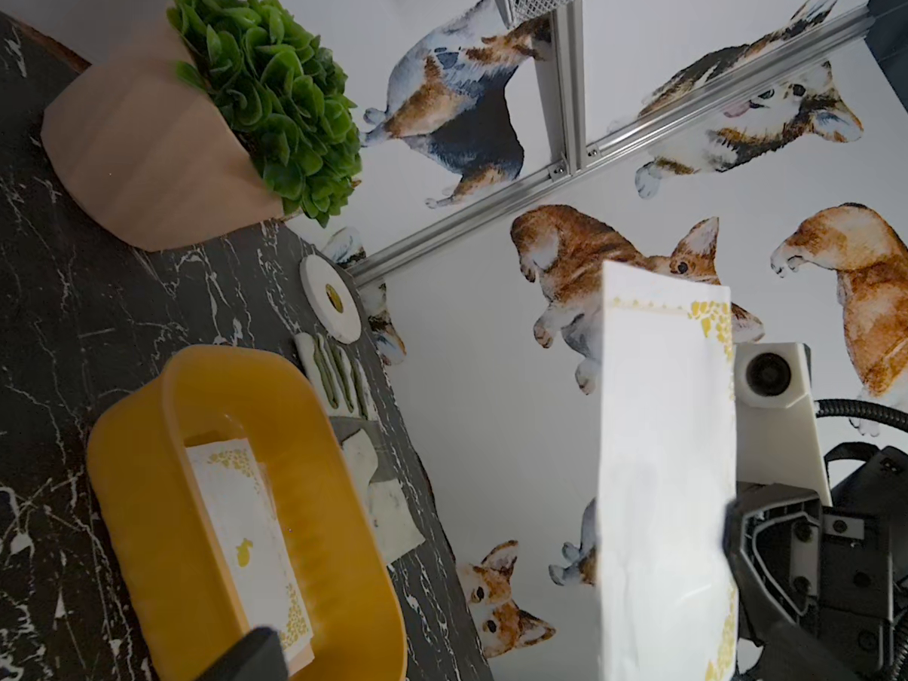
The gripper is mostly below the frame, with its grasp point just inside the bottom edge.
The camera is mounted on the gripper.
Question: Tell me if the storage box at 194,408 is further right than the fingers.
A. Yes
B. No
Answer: B. No

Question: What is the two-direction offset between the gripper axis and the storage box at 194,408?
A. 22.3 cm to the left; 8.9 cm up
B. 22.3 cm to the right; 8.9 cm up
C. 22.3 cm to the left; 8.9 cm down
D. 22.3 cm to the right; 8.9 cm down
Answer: C. 22.3 cm to the left; 8.9 cm down

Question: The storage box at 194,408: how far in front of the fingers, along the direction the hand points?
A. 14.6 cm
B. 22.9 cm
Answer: B. 22.9 cm

